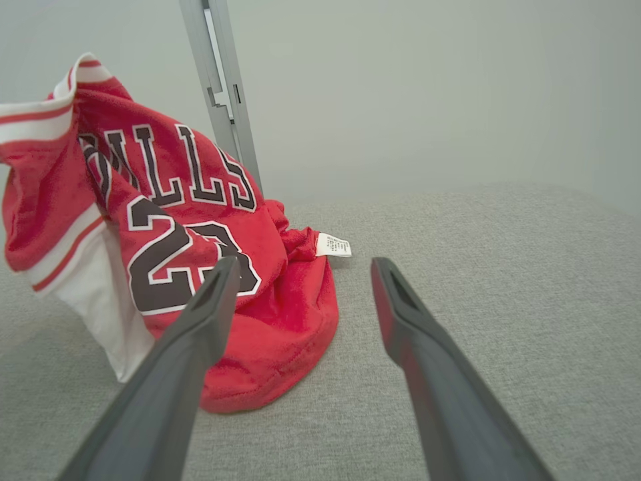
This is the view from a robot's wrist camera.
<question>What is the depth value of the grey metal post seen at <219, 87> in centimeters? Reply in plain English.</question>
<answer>62.3 centimetres from the camera.</answer>
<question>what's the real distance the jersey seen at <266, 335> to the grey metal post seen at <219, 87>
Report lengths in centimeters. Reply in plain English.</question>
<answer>Around 57.2 centimetres, point to point.</answer>
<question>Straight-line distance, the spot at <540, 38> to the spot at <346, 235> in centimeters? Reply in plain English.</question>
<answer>Looks like 56.6 centimetres.</answer>
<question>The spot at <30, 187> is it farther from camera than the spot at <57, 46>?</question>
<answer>no</answer>
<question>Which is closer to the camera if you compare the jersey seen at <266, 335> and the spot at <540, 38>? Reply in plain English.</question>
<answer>The jersey seen at <266, 335>, I think.</answer>
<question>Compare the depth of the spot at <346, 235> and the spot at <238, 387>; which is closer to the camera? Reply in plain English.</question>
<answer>The spot at <238, 387> is the nearer one.</answer>
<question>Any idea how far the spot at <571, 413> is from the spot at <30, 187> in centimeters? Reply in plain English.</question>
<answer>Just about 31.8 centimetres.</answer>
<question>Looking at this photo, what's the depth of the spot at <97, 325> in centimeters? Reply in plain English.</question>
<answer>Somewhere near 19.0 centimetres.</answer>
